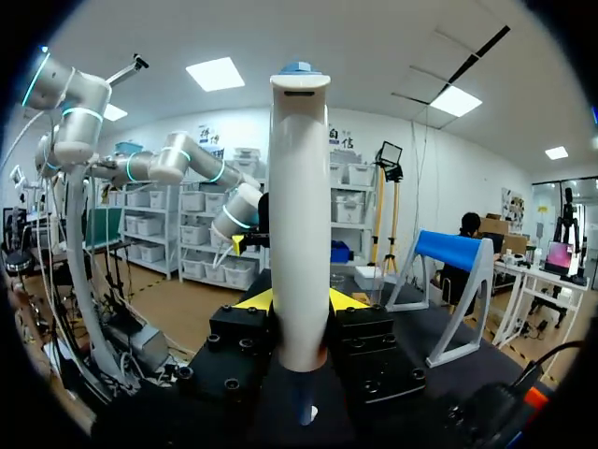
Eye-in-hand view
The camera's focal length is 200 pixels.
[request] Distance from camera to point 439,184: does it exceed 2 m?
[reply] yes
[request] How far into the scene is point 232,165, counting from the camera?
[reply] Point 232,165 has a depth from the camera of 2.18 m.
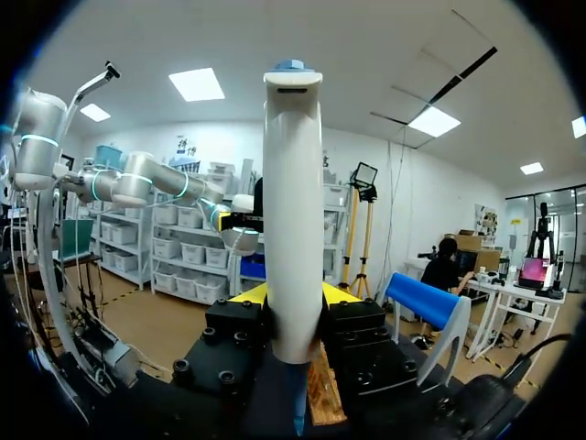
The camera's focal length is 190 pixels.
[request] Distance from camera to point 146,182: does it exceed 1 m?
[reply] no
[request] How far into the scene is point 358,143, counting from the camera?
[reply] Point 358,143 has a depth from the camera of 2.70 m.
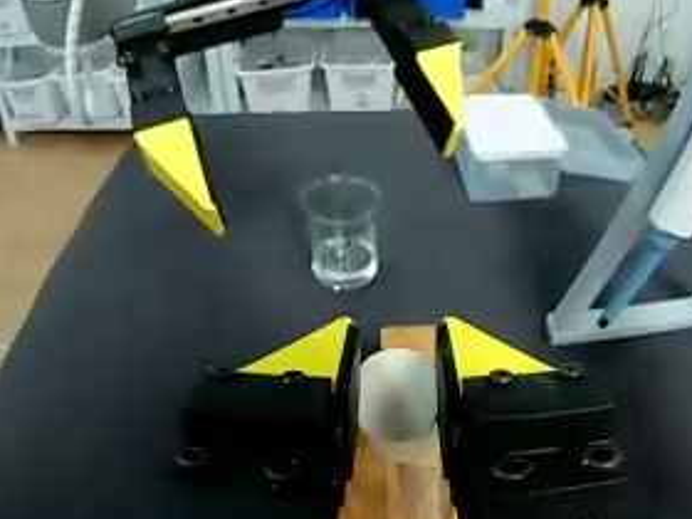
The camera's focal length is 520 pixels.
[request] Distance from camera to point 512,127: does it exceed 0.3 m?
[reply] yes
[request] How far into the scene is point 122,433, counting from the camera?
[reply] Point 122,433 has a depth from the camera of 0.36 m.
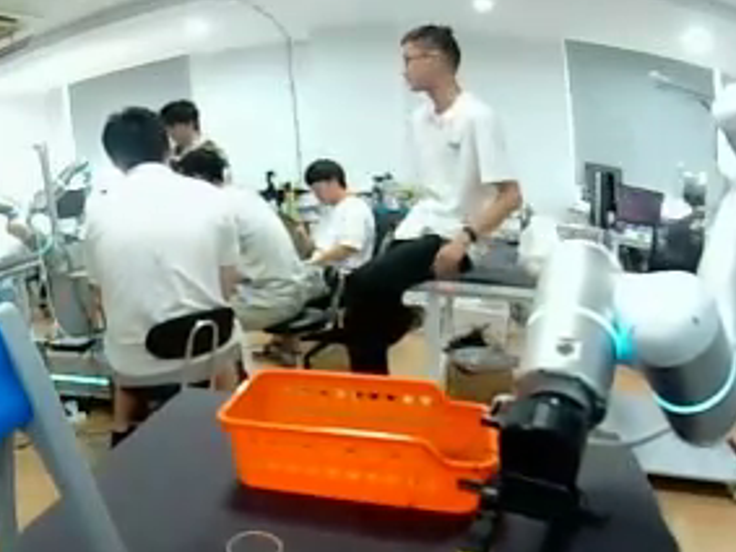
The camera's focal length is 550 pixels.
[request] Distance from camera to point 222,462: does it exceed 1 m?
[reply] no
[request] How far into the scene is point 672,456, counting from the camera?
[reply] Point 672,456 has a depth from the camera of 2.01 m.
